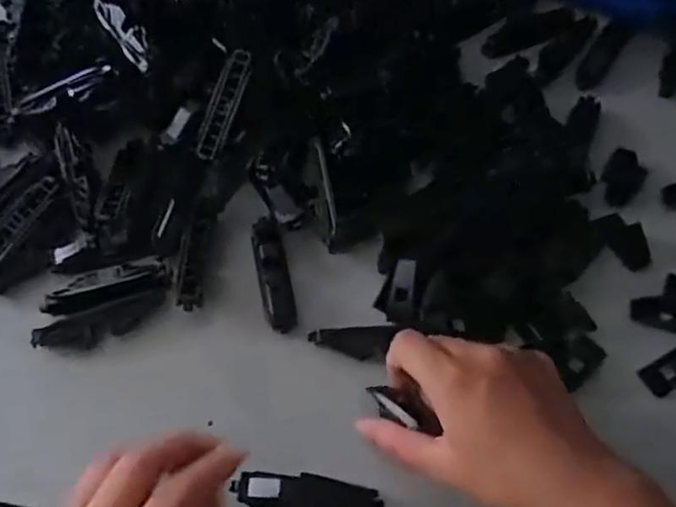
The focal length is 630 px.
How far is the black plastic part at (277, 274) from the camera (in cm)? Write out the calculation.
Edges: (261, 217), (285, 333)
Physical size ≈ 7.5 cm
Size in the image = √((285 - 261)² + (333 - 217)²) = 118 px
Depth = focal length × physical size / size in the image = 630 × 7.5 / 118 = 40.0 cm
